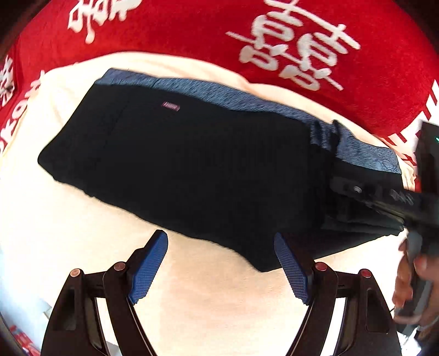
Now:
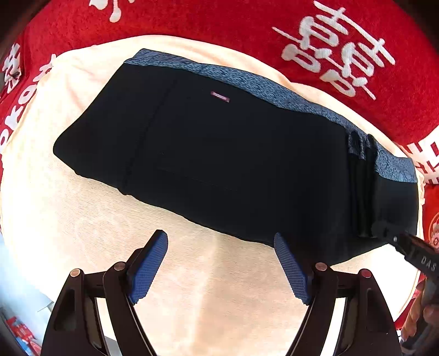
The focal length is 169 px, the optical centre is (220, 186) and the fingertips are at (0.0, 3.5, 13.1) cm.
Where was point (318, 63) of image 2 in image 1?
[275, 60]
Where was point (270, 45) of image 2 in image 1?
[226, 50]
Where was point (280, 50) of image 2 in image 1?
[237, 54]
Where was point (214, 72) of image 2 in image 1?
[165, 84]
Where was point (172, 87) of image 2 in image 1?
[128, 102]
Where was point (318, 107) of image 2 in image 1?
[273, 104]
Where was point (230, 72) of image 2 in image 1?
[180, 82]
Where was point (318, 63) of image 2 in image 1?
[275, 61]
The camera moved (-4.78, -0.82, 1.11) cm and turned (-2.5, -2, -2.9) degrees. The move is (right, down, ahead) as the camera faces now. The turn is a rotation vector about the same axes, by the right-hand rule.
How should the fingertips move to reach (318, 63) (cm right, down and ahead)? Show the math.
In image 1: (275, 60)
Lens distortion: too large to triangulate
Estimated depth: about 16.9 cm
Right of the camera: about 14.7 cm
Down from the camera: about -18.3 cm
From the fingertips = (right, down, depth) - fingertips = (14.7, -18.3, 16.9) - (0.0, 3.5, 13.1) = (14.7, -21.8, 3.8) cm
Between the fingers? no
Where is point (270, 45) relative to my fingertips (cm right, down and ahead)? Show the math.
In image 1: (226, 50)
Lens distortion: too large to triangulate
Estimated depth: about 17.8 cm
Right of the camera: about 7.5 cm
Down from the camera: about -21.1 cm
From the fingertips = (right, down, depth) - fingertips = (7.5, -21.1, 17.8) - (0.0, 3.5, 13.1) = (7.5, -24.6, 4.7) cm
Between the fingers? no
